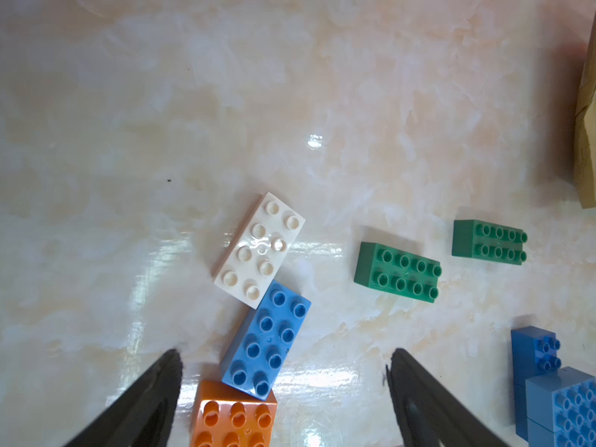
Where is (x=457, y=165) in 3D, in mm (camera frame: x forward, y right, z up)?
(244, 151, 52)

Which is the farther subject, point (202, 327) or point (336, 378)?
point (336, 378)

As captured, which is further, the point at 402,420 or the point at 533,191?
the point at 533,191

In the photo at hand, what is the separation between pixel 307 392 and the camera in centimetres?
18.8

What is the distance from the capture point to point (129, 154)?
0.497 feet

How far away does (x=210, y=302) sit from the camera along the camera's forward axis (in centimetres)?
16.6

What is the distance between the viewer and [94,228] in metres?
0.144

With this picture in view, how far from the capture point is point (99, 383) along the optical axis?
14.4cm

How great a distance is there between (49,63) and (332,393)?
276 mm

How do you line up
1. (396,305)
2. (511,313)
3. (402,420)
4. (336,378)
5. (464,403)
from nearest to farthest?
(402,420) → (336,378) → (396,305) → (464,403) → (511,313)

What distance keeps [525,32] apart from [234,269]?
0.389 metres

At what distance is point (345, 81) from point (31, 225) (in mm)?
229

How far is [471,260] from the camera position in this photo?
0.247 m

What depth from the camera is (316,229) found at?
7.60 inches

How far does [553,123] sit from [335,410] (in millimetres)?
369

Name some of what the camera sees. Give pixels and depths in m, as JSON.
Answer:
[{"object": "white brick", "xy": [260, 249], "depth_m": 0.159}, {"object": "orange brick", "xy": [235, 416], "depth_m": 0.147}, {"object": "blue brick", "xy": [267, 341], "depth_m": 0.159}, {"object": "worktop", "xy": [89, 154], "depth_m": 0.144}]

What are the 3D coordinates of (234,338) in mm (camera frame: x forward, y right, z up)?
(168, -43, -72)

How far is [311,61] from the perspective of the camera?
0.195 metres
